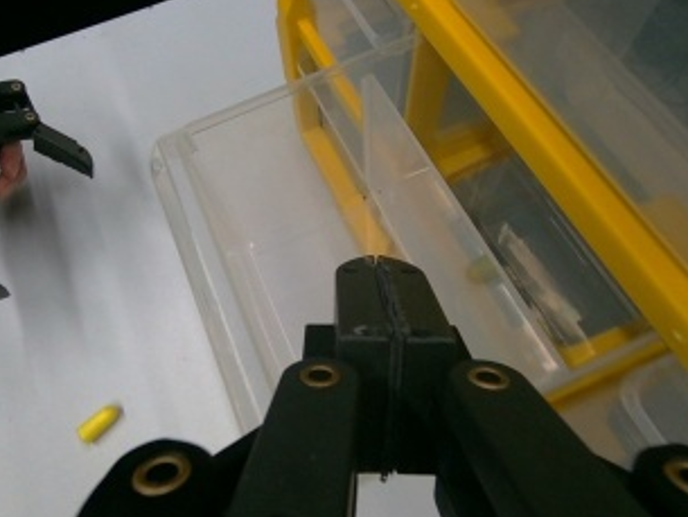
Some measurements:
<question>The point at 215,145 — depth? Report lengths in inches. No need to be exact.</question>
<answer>7</answer>
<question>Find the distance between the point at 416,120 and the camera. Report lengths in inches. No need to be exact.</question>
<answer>8</answer>
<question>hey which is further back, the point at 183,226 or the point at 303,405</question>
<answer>point at 183,226</answer>
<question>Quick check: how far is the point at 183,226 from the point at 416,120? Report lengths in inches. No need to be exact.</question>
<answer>4</answer>
